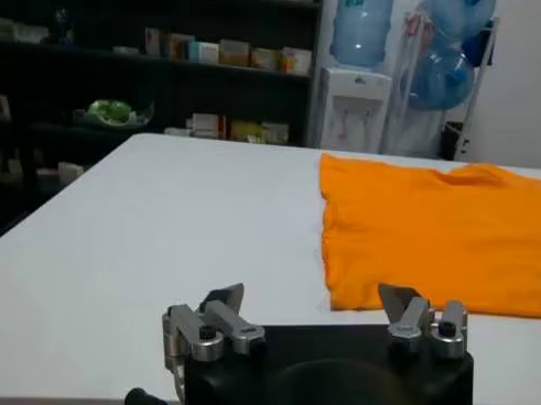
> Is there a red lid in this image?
No.
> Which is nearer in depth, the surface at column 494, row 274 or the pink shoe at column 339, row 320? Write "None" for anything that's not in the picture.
None
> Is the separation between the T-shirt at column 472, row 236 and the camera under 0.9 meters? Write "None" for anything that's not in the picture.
Yes.
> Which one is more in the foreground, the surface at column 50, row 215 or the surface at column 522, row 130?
surface at column 50, row 215
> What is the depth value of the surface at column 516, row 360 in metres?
0.286
